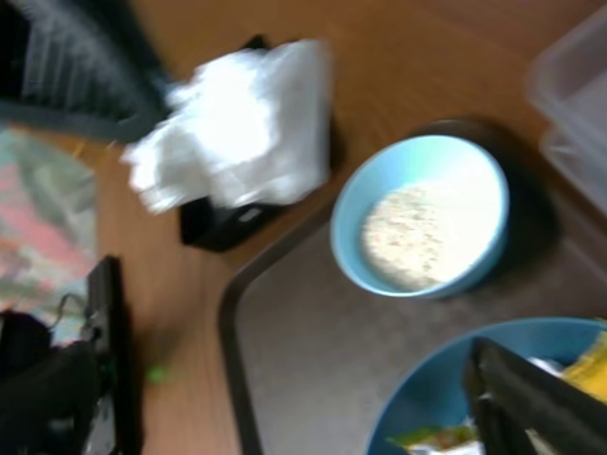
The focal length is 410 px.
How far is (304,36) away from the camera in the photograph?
1.826 feet

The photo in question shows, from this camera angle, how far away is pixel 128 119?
122mm

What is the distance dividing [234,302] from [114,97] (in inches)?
12.76

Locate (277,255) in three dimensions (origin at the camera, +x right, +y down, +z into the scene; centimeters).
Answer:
(-2.7, 2.9, 41.4)

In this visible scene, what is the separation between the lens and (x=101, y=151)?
0.880 meters

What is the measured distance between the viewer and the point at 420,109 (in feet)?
1.255

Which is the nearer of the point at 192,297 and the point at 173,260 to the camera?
the point at 192,297

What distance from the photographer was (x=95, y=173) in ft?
2.797

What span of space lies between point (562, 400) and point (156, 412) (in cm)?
45.5

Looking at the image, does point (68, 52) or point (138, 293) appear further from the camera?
point (138, 293)

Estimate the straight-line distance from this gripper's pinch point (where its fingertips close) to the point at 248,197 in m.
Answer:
0.048

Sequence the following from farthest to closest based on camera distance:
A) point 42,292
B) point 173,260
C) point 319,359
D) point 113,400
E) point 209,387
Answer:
point 42,292 > point 173,260 > point 113,400 > point 209,387 > point 319,359

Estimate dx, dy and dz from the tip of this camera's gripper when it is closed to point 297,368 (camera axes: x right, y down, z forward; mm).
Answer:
(2, 84, 252)

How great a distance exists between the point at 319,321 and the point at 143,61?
272mm

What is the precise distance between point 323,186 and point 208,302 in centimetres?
18.3

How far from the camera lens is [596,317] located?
0.241 meters

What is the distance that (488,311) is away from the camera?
27.6 centimetres

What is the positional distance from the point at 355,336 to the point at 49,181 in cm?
86.5

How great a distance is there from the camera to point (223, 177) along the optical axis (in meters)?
0.114

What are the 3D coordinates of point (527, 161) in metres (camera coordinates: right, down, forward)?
(0.159, -0.047, 0.302)

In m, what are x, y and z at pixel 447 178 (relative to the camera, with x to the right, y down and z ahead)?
(0.106, -0.036, 0.315)

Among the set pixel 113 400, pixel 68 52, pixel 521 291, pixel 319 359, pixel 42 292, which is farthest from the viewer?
pixel 42 292

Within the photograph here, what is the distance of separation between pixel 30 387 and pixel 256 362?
1.058 feet

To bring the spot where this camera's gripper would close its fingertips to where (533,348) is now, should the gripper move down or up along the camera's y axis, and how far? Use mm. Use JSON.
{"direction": "down", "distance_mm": 29}

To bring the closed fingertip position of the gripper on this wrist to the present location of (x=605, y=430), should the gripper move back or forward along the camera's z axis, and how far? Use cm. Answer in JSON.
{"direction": "back", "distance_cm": 3.4}

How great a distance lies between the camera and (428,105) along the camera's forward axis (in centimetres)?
37.9

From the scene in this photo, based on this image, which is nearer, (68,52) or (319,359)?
(68,52)
